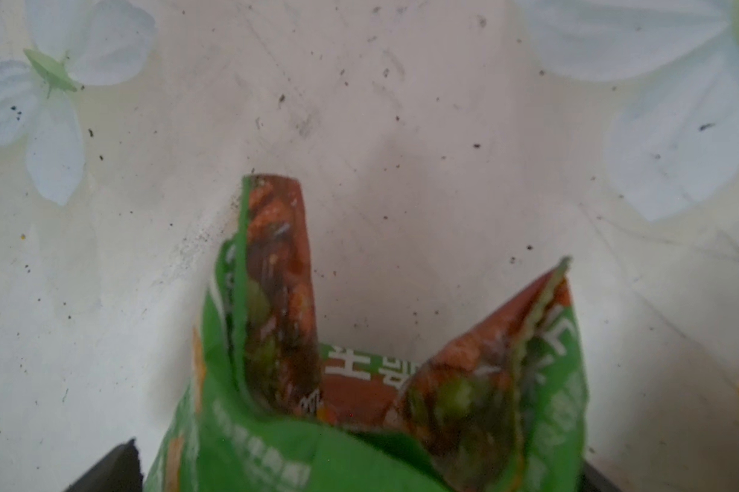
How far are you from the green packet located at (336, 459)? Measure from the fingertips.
The gap is 1.4 in.
